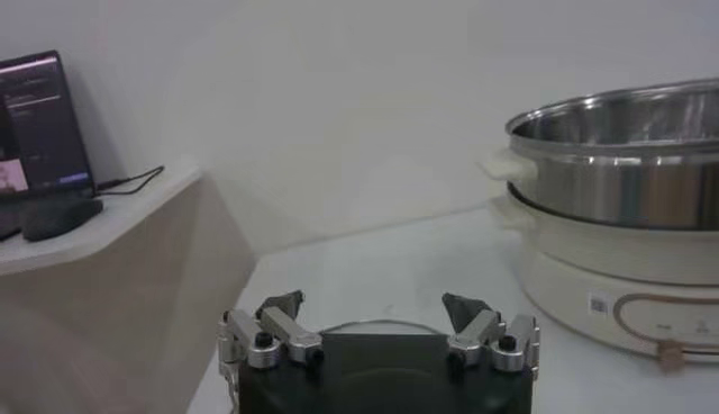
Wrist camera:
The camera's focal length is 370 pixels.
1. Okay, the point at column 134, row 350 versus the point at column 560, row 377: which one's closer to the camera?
It looks like the point at column 560, row 377 is nearer.
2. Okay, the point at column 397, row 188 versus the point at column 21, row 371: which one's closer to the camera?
It looks like the point at column 397, row 188 is nearer.
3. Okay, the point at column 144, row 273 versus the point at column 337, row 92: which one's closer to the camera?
It looks like the point at column 337, row 92 is nearer.
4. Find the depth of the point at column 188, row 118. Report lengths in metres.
The point at column 188, row 118 sits about 0.695 m away.
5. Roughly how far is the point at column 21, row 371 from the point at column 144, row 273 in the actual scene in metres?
About 0.426 m.
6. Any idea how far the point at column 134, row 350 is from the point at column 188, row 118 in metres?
The distance is about 0.573 m.
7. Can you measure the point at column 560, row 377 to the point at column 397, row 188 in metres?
My estimate is 0.451 m.
